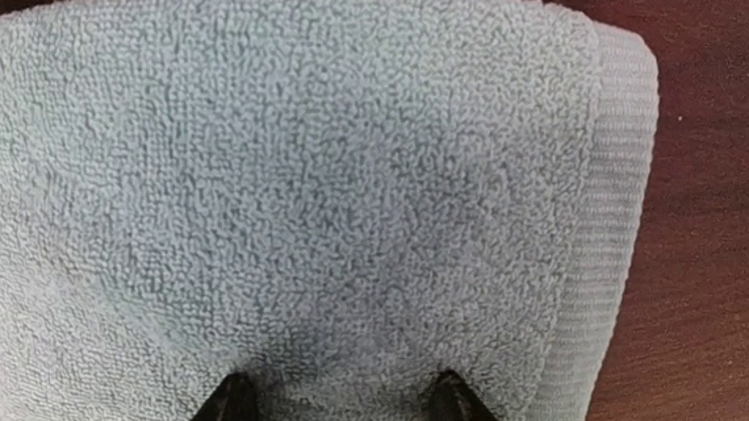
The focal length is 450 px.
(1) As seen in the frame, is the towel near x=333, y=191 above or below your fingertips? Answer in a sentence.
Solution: The towel near x=333, y=191 appears above the fingertips in the frame.
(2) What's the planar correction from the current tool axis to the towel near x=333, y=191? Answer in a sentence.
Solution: The sideways and vertical offset from the gripper's axis to the towel near x=333, y=191 is 2 millimeters left and 48 millimeters up.
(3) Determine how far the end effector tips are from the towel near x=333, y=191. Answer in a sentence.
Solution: The gap between the jaw tips and the towel near x=333, y=191 is about 49 millimeters.
